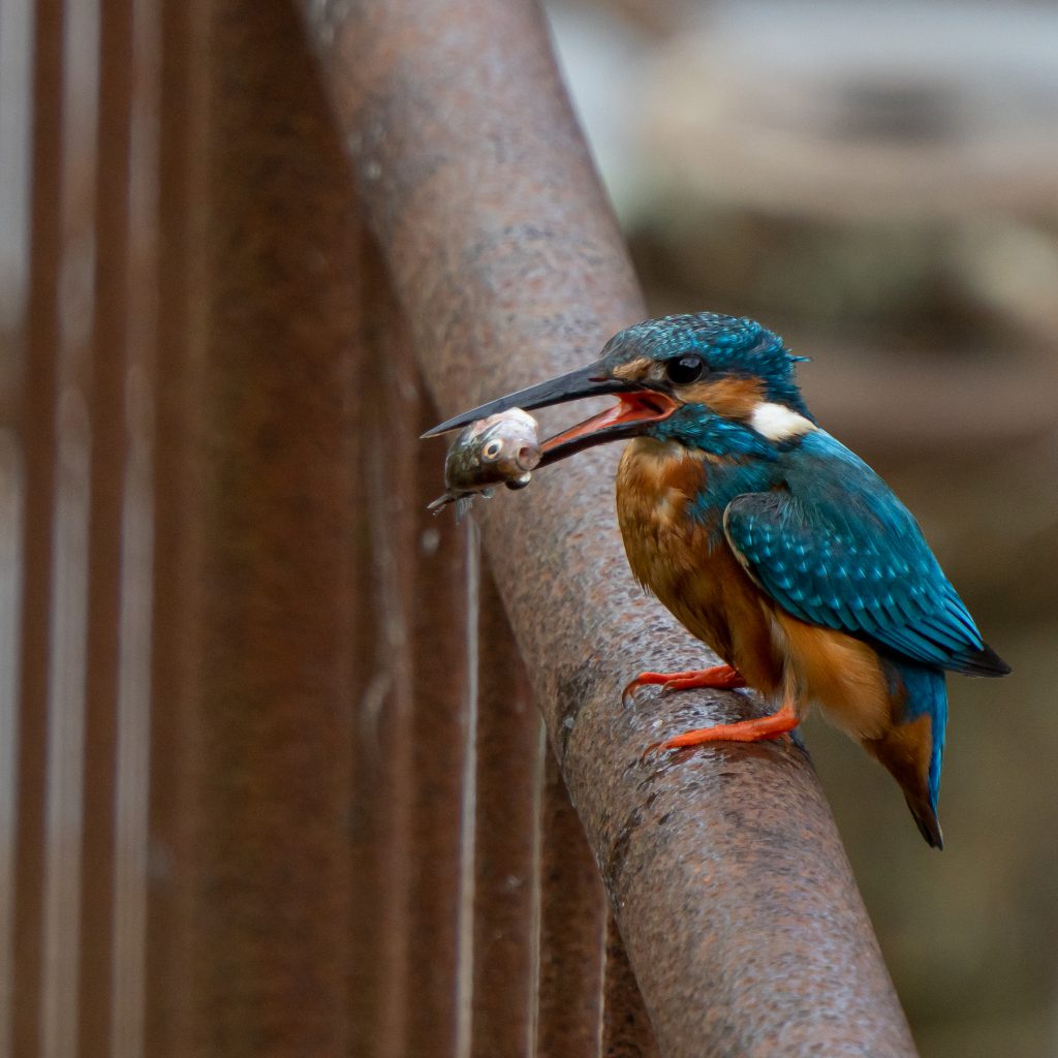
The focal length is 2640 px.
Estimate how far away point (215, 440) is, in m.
0.559
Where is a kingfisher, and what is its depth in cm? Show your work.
Location: (772, 545)
Endpoints: (611, 342), (940, 845)
Size in the image = √((940 − 611)² + (845 − 342)²) = 601 px
Real size ≈ 11.2 cm
Depth = focal length × real size / size in the image = 2640 × 11.2 / 601 = 49.2 cm
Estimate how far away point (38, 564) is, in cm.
68.9
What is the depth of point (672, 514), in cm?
48.2
